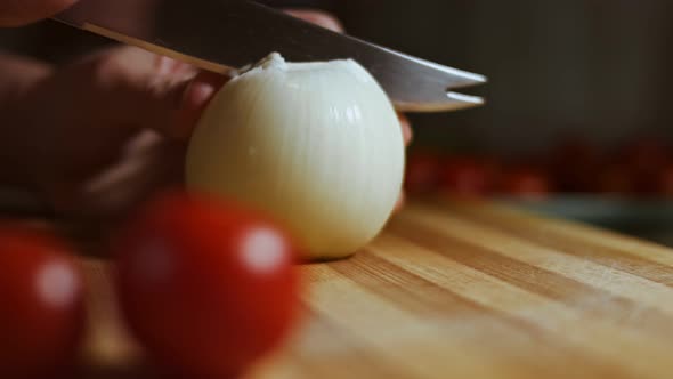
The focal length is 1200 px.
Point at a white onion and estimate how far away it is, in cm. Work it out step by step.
Position in the image: (305, 150)
Endpoints: (209, 109), (398, 193)
Size in pixels = √((398 − 209)² + (193 − 109)²) = 207 px
Actual size ≈ 7.2 cm
Depth = focal length × actual size / size in pixels = 1200 × 7.2 / 207 = 41.7 cm
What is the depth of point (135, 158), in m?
0.540
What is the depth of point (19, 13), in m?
0.413
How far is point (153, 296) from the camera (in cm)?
31.3
